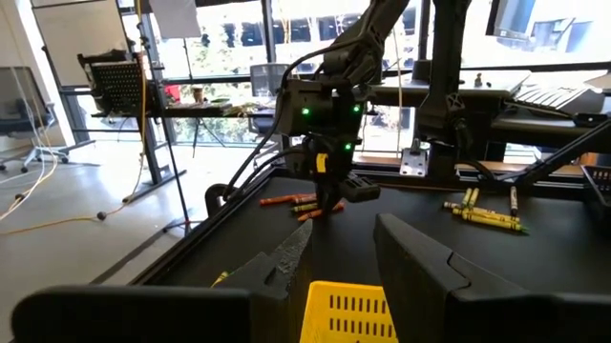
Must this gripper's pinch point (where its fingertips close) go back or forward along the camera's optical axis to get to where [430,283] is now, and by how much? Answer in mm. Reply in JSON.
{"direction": "back", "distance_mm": 47}

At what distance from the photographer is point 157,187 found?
2.790 metres

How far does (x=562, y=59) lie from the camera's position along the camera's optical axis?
276.1 centimetres

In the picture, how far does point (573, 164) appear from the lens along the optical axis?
65.6cm

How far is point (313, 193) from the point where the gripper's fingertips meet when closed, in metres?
0.489

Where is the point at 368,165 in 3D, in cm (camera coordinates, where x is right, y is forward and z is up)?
(13.8, 70.4, 2.1)

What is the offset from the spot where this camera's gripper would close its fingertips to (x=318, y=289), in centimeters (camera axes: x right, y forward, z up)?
(-0.1, 18.8, -9.2)

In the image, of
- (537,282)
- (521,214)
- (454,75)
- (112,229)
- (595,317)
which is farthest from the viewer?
(112,229)

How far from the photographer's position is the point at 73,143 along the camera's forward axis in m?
3.752

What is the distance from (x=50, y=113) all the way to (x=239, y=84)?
2247mm

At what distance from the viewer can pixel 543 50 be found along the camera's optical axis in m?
2.782

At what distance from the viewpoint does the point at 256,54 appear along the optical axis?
333.1cm

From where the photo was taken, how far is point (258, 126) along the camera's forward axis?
3.128 meters

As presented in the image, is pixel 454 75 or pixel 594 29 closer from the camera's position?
pixel 454 75

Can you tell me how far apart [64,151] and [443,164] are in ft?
14.274

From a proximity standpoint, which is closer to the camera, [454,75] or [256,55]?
[454,75]

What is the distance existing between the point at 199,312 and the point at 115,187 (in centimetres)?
333.3

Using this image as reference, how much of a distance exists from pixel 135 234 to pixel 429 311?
2400mm

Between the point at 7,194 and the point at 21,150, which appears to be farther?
the point at 21,150

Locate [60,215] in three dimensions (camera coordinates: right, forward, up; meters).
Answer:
(-1.942, 2.393, -0.324)

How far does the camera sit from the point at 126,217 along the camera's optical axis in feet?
7.603

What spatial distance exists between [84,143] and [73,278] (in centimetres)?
262.1

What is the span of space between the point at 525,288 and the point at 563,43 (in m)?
3.370

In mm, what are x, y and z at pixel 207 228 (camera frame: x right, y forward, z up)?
(-161, 493, -86)

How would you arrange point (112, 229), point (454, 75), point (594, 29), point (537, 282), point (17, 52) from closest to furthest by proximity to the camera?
point (537, 282)
point (454, 75)
point (112, 229)
point (594, 29)
point (17, 52)

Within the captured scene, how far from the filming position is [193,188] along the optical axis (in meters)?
2.763

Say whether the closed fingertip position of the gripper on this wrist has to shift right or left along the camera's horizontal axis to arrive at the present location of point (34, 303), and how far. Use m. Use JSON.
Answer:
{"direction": "left", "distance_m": 0.041}
